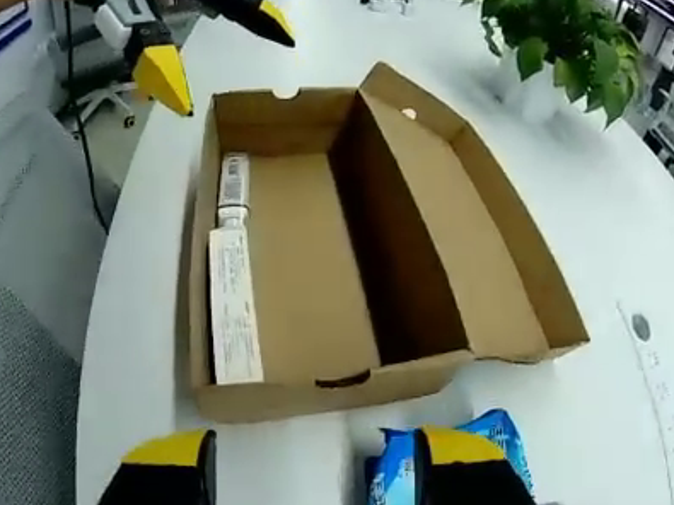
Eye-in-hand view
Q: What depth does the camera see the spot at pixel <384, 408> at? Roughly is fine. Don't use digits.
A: two hundred forty-nine millimetres
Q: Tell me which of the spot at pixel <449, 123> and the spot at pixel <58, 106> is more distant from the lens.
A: the spot at pixel <58, 106>
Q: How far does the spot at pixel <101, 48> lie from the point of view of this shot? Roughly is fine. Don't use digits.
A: one thousand four hundred sixty-two millimetres
